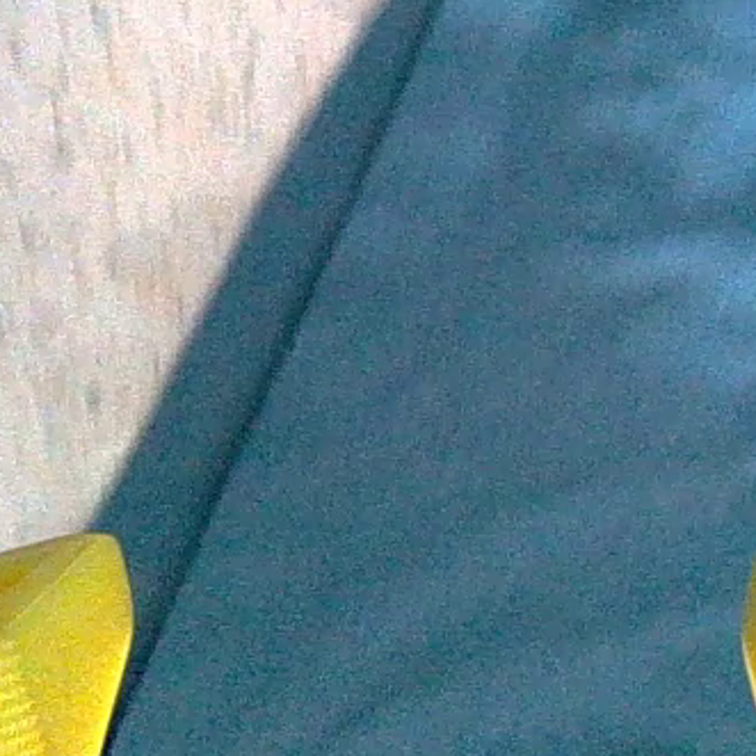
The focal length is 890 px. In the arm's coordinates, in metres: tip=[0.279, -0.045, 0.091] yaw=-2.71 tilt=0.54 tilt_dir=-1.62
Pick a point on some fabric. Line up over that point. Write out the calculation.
Fabric: at (745, 243)
Where the gripper would land: (323, 441)
Gap right in the image ≈ 0.092 m
Gap up in the image ≈ 0.040 m
Image right, in the arm's axes = (cos(yaw), sin(yaw)) = (cos(-2.71), sin(-2.71)) = (-0.908, -0.418)
Image up, in the arm's axes = (-sin(yaw), cos(yaw)) = (0.418, -0.908)
Move = gap right × image right + gap up × image up = 0.092 × (-0.908, -0.418) + 0.040 × (0.418, -0.908) = (-0.067, -0.075) m
New position = tip + move = (0.279, -0.045) + (-0.067, -0.075) = (0.212, -0.120) m
Length of the move = √((-0.067)² + (-0.075)²) = 0.101 m
Lined up already (within 0.02 m)? 0.101 ≥ 0.02, so no
